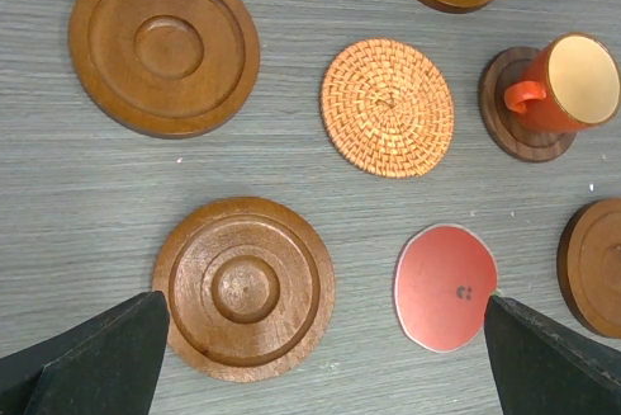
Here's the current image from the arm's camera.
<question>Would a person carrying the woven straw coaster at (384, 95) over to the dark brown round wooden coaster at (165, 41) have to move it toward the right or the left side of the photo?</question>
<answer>left</answer>
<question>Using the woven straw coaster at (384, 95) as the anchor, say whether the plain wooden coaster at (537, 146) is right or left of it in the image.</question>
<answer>right</answer>
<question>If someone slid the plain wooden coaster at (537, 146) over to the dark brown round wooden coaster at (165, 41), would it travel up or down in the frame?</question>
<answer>up</answer>
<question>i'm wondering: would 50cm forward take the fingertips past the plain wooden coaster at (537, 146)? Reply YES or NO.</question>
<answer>YES</answer>
